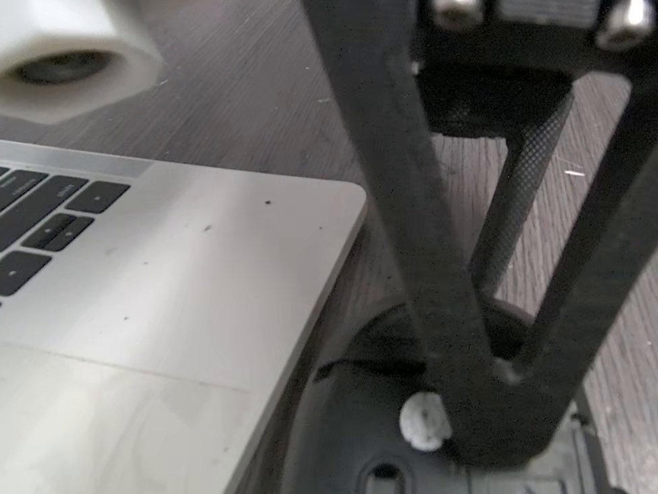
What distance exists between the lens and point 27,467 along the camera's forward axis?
0.126 metres

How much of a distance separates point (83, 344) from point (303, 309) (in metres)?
0.062

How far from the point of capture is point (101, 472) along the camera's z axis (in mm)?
121

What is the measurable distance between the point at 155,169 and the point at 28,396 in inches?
3.87

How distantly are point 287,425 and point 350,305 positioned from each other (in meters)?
0.040

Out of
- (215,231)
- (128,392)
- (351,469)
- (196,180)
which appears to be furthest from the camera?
(196,180)

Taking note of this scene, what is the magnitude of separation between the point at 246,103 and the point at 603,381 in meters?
0.214

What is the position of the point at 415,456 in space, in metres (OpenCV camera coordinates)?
(0.015, 0.033, 0.074)

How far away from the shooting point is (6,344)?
0.155m

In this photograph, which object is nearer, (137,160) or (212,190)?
(212,190)

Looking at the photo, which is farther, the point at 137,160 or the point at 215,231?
the point at 137,160

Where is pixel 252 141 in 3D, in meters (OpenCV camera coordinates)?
(-0.032, -0.046, 0.228)

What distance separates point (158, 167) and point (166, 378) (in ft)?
0.340

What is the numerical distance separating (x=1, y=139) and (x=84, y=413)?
0.570 feet

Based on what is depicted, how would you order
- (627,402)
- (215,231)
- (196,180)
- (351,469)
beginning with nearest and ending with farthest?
(351,469) → (627,402) → (215,231) → (196,180)

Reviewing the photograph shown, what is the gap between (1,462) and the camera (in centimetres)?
12.8

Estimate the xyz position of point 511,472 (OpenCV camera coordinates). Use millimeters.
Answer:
(30, 35, 69)

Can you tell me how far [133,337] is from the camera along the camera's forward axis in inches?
5.85

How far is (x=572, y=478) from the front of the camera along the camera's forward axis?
0.220 feet

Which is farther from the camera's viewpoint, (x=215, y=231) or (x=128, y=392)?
(x=215, y=231)

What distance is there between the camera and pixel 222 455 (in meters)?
0.118

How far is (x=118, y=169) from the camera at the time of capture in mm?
216

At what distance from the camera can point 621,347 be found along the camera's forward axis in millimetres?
118
